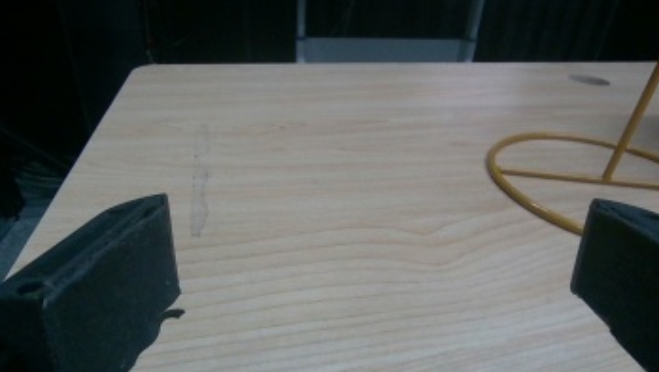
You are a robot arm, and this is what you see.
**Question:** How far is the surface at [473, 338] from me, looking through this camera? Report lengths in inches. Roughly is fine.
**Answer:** 6 in.

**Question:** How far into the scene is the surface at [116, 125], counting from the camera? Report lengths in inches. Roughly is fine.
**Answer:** 13 in.

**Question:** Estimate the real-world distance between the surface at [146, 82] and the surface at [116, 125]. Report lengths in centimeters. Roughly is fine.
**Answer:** 12 cm.

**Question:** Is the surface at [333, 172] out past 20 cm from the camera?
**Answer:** Yes.

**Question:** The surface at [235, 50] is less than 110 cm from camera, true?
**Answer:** No.

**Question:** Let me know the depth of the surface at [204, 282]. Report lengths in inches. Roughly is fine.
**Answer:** 7 in.

